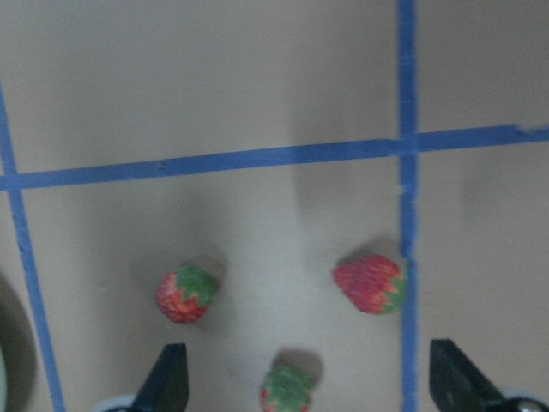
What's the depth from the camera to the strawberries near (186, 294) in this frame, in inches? 8.7 inches
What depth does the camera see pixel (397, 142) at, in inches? 8.4 inches
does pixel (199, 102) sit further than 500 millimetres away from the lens no
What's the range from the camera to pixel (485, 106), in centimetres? 20.3 centimetres
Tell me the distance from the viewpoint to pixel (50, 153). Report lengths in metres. 0.244 metres
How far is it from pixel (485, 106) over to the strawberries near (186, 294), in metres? 0.186 metres
